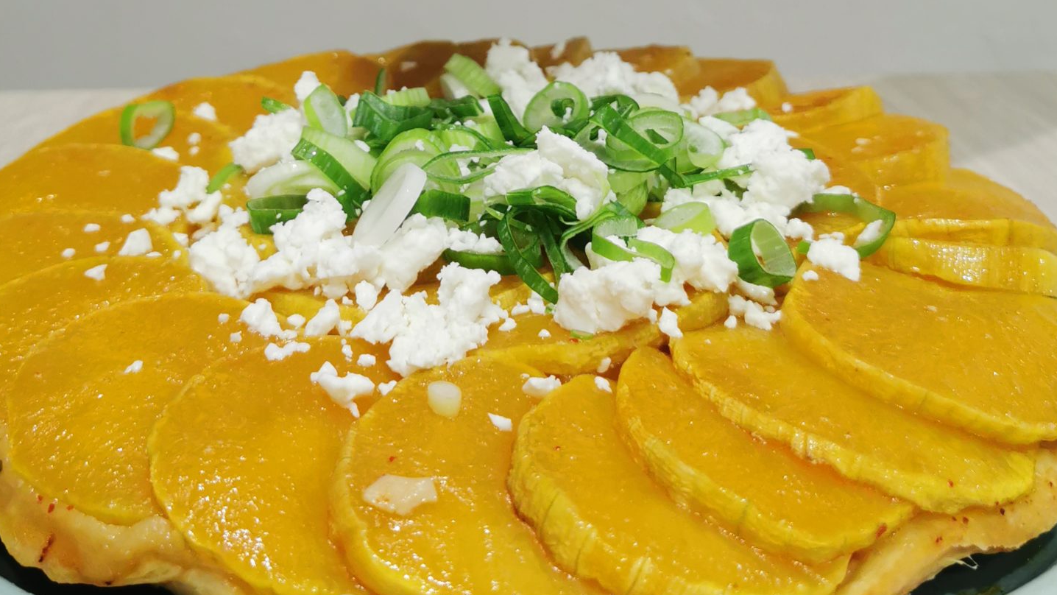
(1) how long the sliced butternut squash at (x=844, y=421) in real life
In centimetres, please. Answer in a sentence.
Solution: The true length of the sliced butternut squash at (x=844, y=421), not its pixel size, is 8.9 cm.
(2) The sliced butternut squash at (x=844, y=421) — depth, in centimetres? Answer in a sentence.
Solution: The z-distance from the camera to the sliced butternut squash at (x=844, y=421) is 48.1 cm.
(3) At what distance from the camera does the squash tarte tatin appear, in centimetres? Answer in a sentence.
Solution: Relative to the camera, the squash tarte tatin sits at a depth of 51.0 cm.
